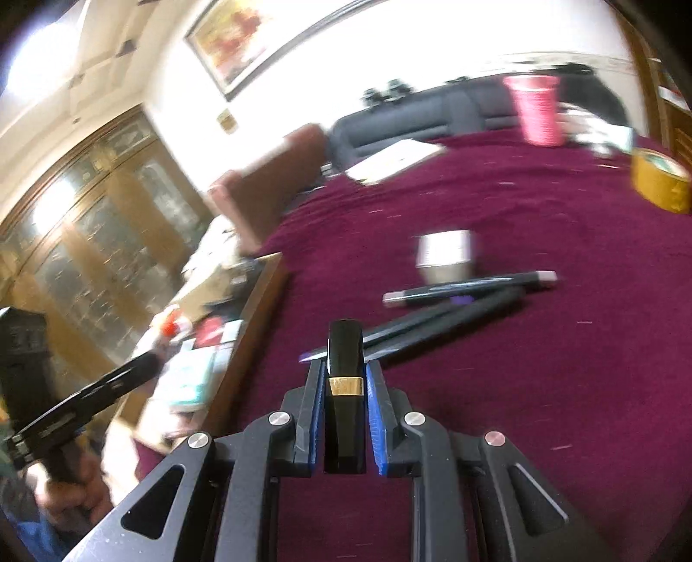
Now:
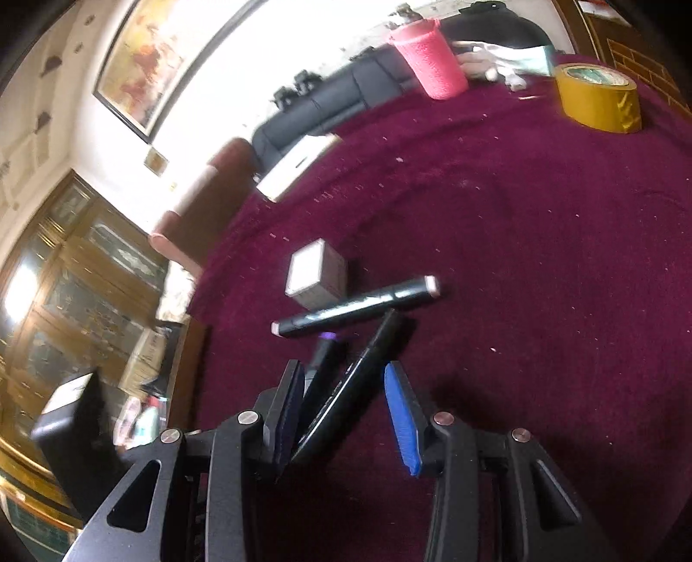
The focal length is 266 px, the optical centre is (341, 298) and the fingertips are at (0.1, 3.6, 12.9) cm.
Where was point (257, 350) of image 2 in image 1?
[357, 301]
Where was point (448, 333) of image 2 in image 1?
[549, 310]
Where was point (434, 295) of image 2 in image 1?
[544, 284]
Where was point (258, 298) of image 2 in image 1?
[357, 258]
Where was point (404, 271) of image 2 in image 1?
[513, 264]
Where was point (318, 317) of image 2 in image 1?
[452, 287]
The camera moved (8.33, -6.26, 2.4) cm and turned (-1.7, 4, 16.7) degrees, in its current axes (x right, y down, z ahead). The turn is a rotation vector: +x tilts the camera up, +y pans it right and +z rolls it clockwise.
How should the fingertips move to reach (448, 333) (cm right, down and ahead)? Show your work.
In image 1: (549, 310)
Lens distortion: too large to triangulate
Depth by eye ≈ 14.8 cm
Right of the camera ≈ 6.3 cm
Down from the camera ≈ 2.1 cm
Offset = (right, down, depth) - fingertips = (6.3, 2.1, 14.8) - (0.1, 3.6, 12.9) = (6.2, -1.5, 1.9) cm
Is that point where the fingertips would close? no
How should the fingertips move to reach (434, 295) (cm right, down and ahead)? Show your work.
In image 1: (544, 284)
Lens distortion: too large to triangulate
Depth by eye ≈ 16.0 cm
Right of the camera ≈ 5.9 cm
Down from the camera ≈ -0.2 cm
Offset = (right, down, depth) - fingertips = (5.9, -0.2, 16.0) - (0.1, 3.6, 12.9) = (5.8, -3.8, 3.1) cm
Is that point where the fingertips would close? no
